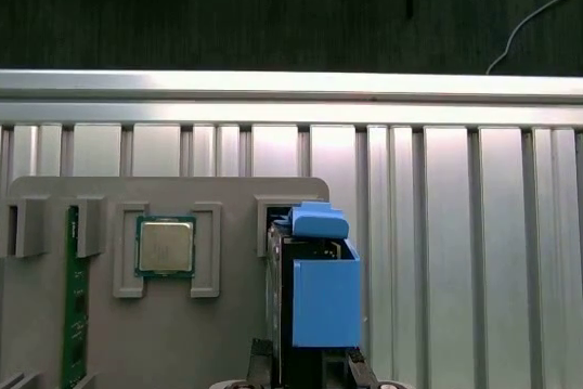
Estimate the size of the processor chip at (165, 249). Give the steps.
Real span: about 3.6 cm
Edges: (165, 217), (165, 275)
Apparent span = 275 - 217 = 58 px
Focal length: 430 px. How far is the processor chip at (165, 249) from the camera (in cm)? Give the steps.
Distance = focal length * real span / apparent span = 430 * 3.6 / 58 = 26.7 cm
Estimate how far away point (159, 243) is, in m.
0.262
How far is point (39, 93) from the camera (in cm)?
28.9
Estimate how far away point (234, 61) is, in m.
1.111
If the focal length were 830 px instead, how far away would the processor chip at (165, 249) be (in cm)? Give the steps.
Distance = focal length * real span / apparent span = 830 * 3.6 / 58 = 51.5 cm
